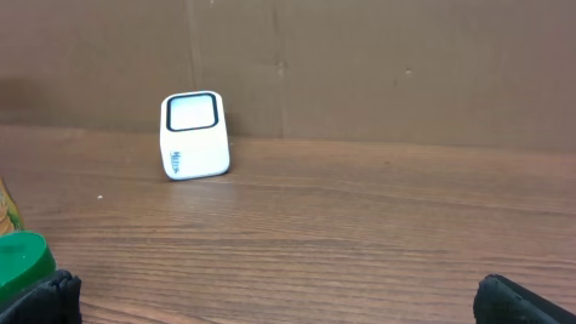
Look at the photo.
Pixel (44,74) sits 28.8 inches from the camera.
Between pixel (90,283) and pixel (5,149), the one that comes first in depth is pixel (90,283).
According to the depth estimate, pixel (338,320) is 12.5 inches from the camera.
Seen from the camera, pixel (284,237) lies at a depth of 16.5 inches.
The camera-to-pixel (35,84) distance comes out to 29.5 inches.
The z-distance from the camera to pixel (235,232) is 16.9 inches.
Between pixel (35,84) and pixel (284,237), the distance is 24.7 inches.
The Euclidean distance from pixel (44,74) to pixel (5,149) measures 6.2 inches.
